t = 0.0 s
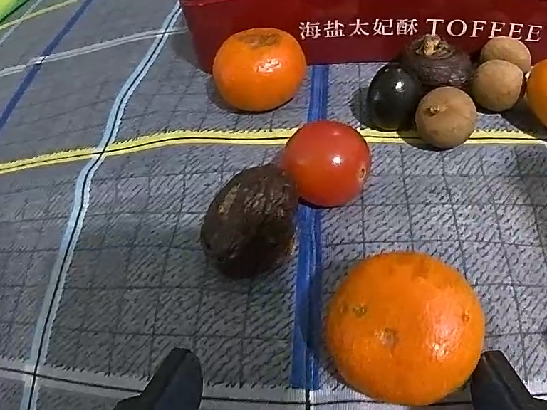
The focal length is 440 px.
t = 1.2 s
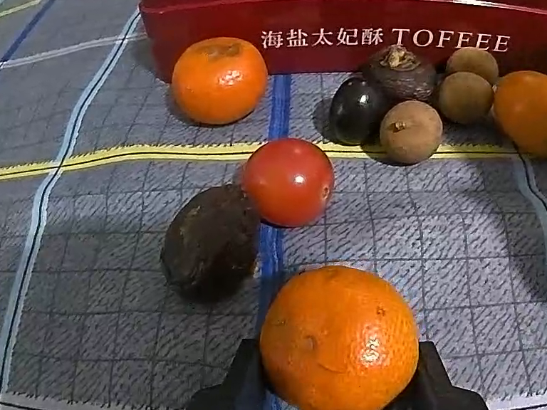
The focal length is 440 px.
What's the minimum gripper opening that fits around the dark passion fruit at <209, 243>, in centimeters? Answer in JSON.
{"result_cm": 3.4}

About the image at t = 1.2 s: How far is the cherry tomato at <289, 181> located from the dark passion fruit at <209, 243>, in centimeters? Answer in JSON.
{"result_cm": 3.3}

